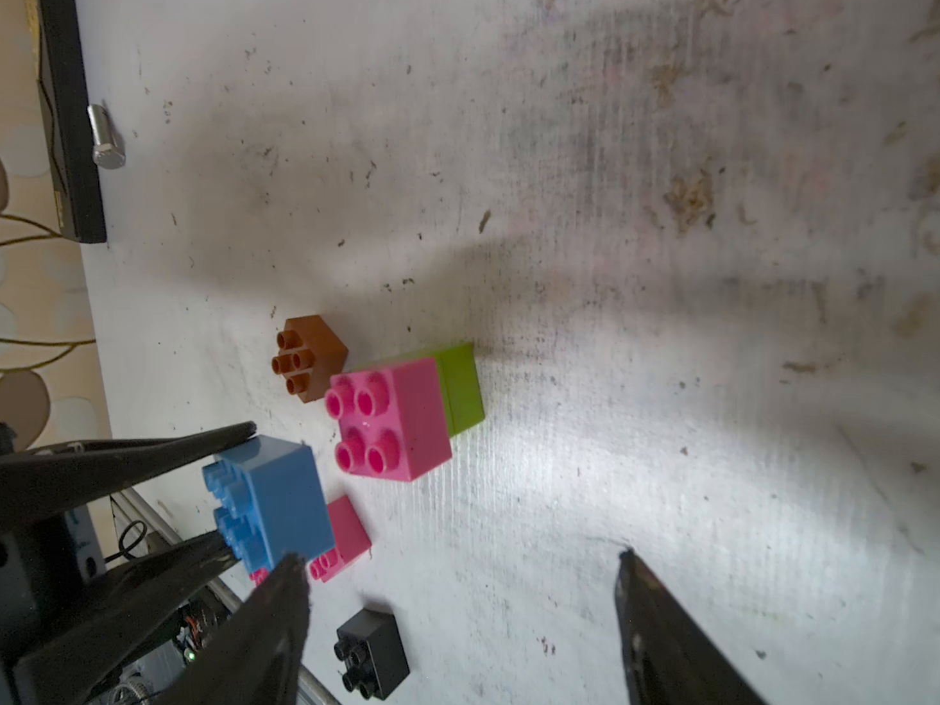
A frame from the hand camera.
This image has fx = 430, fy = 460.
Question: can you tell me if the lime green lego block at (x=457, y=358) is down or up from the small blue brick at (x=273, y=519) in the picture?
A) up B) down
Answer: A

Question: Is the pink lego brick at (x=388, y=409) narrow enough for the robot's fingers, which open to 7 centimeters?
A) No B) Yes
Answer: B

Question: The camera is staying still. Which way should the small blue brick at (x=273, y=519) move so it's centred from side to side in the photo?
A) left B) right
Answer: B

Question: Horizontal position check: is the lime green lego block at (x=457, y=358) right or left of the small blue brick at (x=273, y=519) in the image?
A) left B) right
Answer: B

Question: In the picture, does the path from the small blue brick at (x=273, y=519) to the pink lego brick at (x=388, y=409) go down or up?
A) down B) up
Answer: B

